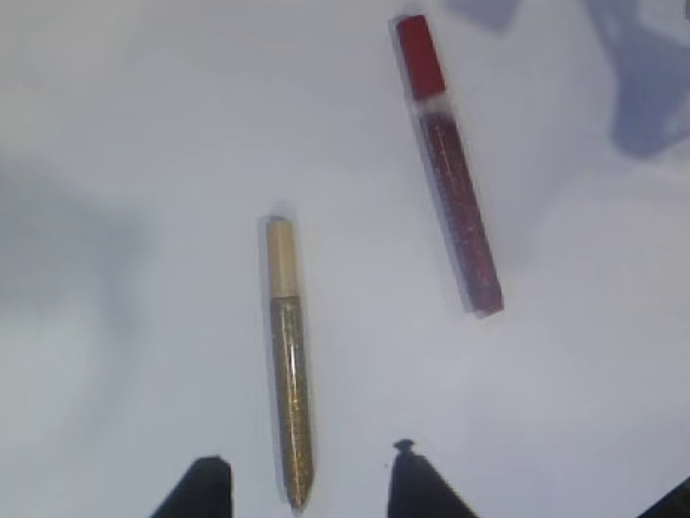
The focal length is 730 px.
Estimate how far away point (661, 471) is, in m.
0.350
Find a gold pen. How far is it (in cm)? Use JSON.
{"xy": [281, 240], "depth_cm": 30.8}
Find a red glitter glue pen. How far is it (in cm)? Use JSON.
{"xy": [426, 79], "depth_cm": 30.6}
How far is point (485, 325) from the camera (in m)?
0.332
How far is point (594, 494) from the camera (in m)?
0.348
